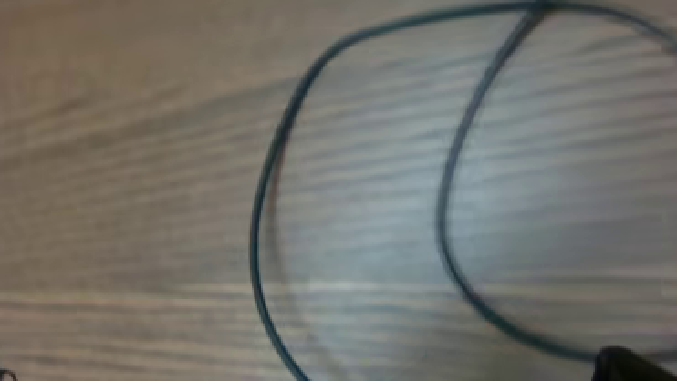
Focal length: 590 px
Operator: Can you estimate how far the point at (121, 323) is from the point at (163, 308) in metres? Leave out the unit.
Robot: 0.028
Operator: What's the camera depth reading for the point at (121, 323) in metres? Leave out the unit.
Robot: 0.344
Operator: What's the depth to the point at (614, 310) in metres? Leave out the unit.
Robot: 0.295
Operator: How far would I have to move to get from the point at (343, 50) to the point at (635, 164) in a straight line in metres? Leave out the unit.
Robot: 0.163
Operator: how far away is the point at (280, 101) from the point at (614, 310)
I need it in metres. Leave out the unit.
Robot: 0.204
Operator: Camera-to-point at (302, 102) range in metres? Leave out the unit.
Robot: 0.337
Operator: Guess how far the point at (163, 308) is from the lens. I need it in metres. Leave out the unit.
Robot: 0.340
